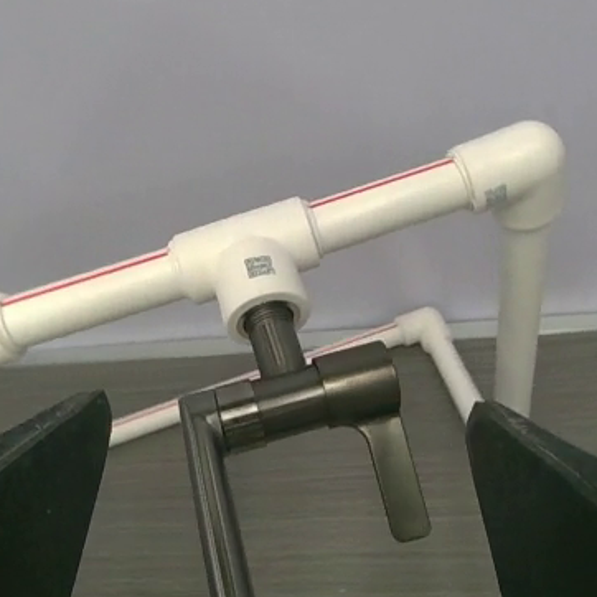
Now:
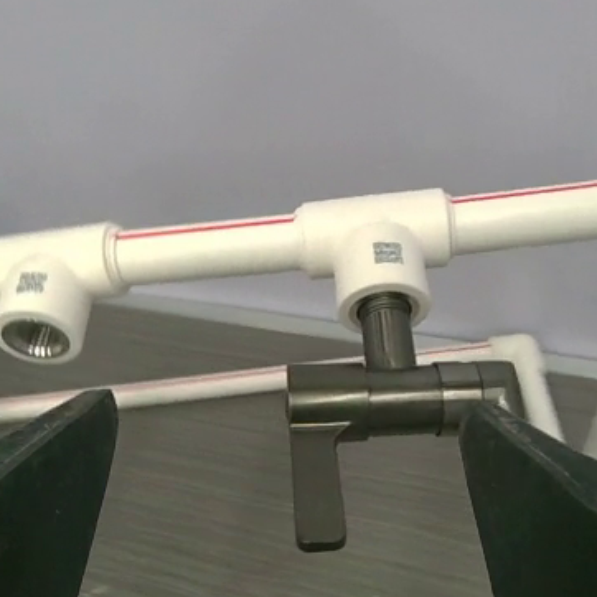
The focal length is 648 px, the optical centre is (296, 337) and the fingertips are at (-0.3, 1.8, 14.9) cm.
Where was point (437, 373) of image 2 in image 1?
[316, 369]
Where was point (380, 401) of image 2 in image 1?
[269, 408]
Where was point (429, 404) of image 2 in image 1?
[313, 400]
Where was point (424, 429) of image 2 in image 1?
[316, 424]
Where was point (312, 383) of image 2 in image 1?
[208, 406]
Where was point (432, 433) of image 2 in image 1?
[325, 427]
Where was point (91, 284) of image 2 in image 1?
out of view
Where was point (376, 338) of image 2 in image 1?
[266, 348]
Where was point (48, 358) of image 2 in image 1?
out of view
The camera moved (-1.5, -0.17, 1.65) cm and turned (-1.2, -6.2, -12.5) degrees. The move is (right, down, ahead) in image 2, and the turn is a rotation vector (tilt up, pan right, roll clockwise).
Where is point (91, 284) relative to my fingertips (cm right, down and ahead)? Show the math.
Same point in image 1: out of view, so can't triangulate
Estimated depth ≈ 27.9 cm
Right of the camera = (x - centre x) · depth / focal length = (91 - 296) · 27.9 / 648 = -8.8 cm
Down from the camera = (y - centre y) · depth / focal length = (284 - 337) · 27.9 / 648 = -2.3 cm
From the fingertips = (right, down, depth) - fingertips = (-8.8, -2.3, 27.9) - (-0.3, 1.8, 14.9) = (-8.5, -4.1, 13.0) cm
Would the fingertips close on that exact spot? no
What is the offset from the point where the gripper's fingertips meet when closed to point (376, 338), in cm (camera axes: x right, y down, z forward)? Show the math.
Same point in image 1: (266, 348)
Lens distortion: small
Without the rotation = (266, 348) rotated by (1.2, 6.2, 12.5) degrees = (335, 335)
Disparity in x = 335 - 376 = -41 px
Pixels from centre = 335 - 296 = 39 px
Depth = (focal length · move right - pixels from centre · move ahead) / disparity = (648 · (-1.5) - 39 · 1.65) / (-41) = (-972 - 64.35) / (-41) = -1036.35 / (-41) = 25.3 cm
Right of the camera = (x - centre x) · depth / focal length = (376 - 296) · 25.3 / 648 = 3.1 cm
Down from the camera = (y - centre y) · depth / focal length = (338 - 337) · 25.3 / 648 = 0.0 cm
From the fingertips = (right, down, depth) - fingertips = (3.1, 0.0, 25.3) - (-0.3, 1.8, 14.9) = (3.4, -1.8, 10.4) cm
Would the fingertips close on that exact spot? no
